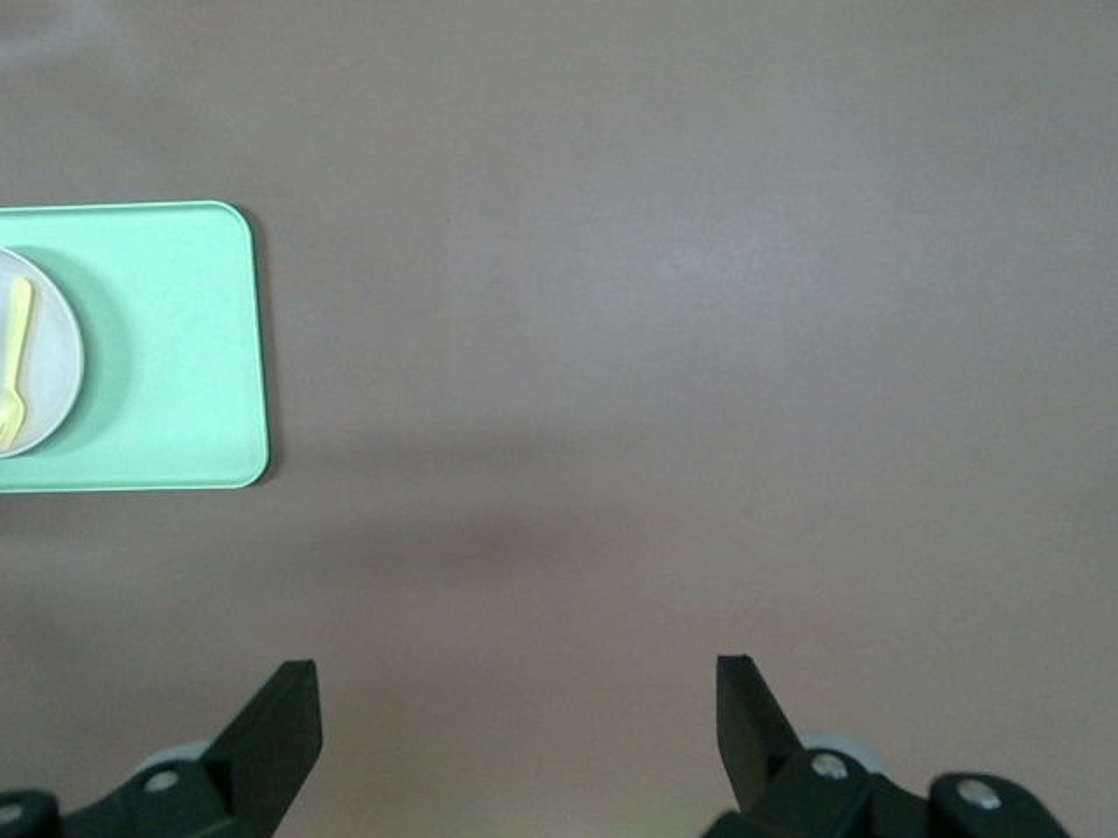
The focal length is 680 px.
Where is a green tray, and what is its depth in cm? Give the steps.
Location: (158, 278)
Edge pixels: (129, 204), (134, 487)
Size in pixels = √((134 - 129)² + (487 - 204)²) = 283 px
Physical size ≈ 26.5 cm
Distance = focal length × physical size / size in pixels = 680 × 26.5 / 283 = 63.7 cm
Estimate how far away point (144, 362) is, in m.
0.633
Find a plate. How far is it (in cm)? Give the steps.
Location: (53, 353)
Edge pixels: (41, 273), (41, 440)
Size in pixels = 440 - 273 = 167 px
Physical size ≈ 15.7 cm
Distance = focal length × physical size / size in pixels = 680 × 15.7 / 167 = 63.9 cm
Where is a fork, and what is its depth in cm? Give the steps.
Location: (13, 409)
Edge pixels: (10, 448), (20, 277)
Size in pixels = √((20 - 10)² + (448 - 277)²) = 171 px
Physical size ≈ 16.1 cm
Distance = focal length × physical size / size in pixels = 680 × 16.1 / 171 = 64.0 cm
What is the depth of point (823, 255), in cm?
59.9
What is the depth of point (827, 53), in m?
0.579
